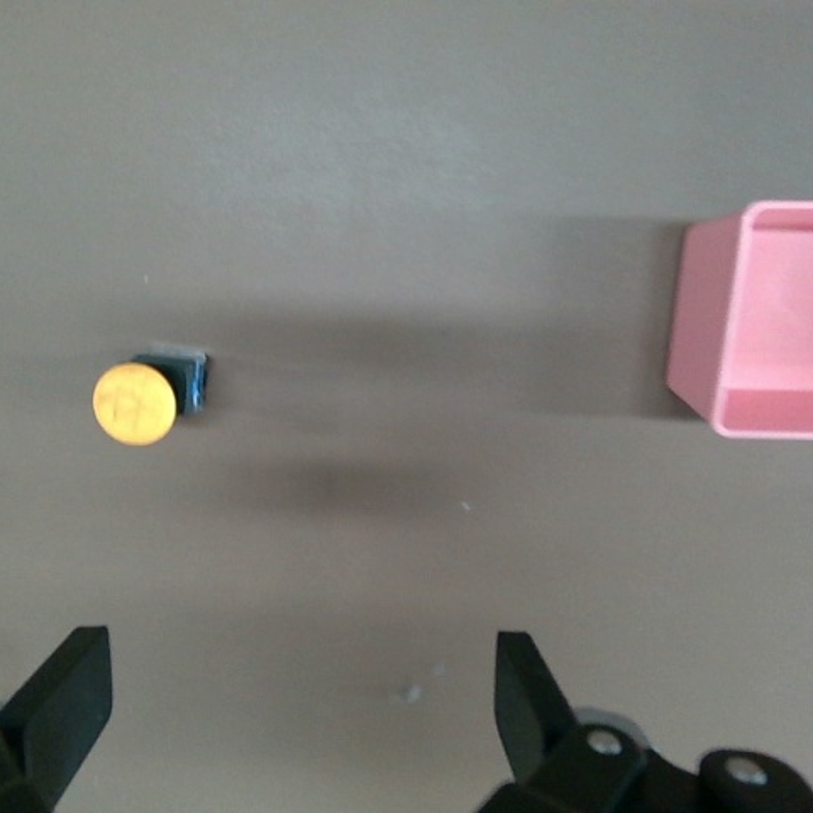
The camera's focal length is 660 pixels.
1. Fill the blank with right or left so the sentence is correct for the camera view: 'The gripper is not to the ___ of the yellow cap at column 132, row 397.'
left
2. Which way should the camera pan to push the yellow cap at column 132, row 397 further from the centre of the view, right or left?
right
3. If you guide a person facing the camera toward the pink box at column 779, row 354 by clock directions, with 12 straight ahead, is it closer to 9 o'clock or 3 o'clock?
9 o'clock
